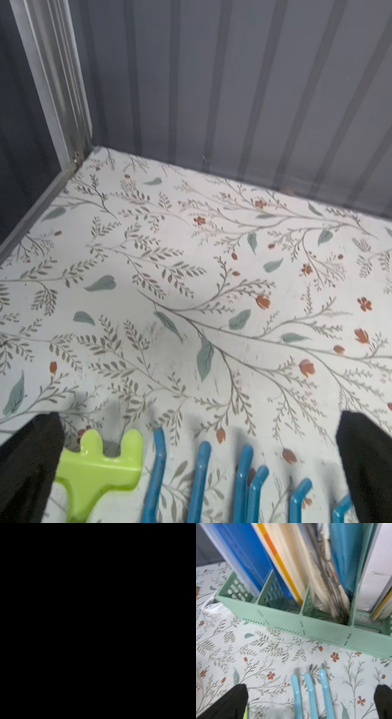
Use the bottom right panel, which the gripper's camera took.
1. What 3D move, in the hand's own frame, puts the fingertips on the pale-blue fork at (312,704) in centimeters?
It's 0.1 cm to the left, 14.7 cm down and 8.2 cm forward.
